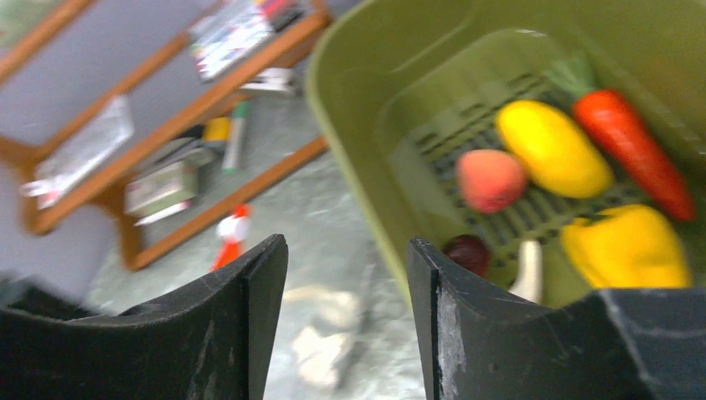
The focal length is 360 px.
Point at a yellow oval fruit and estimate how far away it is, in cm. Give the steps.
Position in the image: (554, 148)
Edges: (513, 101), (591, 196)
Size in pixels = sqrt((591 - 513)^2 + (196 - 101)^2) = 123 px
True size: about 11.7 cm
Distance from the camera = focal length * true size / size in pixels = 360 * 11.7 / 123 = 34.2 cm
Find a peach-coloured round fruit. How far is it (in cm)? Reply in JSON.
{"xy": [489, 179], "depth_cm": 34.8}
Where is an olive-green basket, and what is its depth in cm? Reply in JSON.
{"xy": [358, 92], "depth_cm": 42.1}
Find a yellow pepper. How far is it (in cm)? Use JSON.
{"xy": [629, 246], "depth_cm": 27.9}
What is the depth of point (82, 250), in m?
0.631
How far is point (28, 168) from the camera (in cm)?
51.4
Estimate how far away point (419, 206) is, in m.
0.426
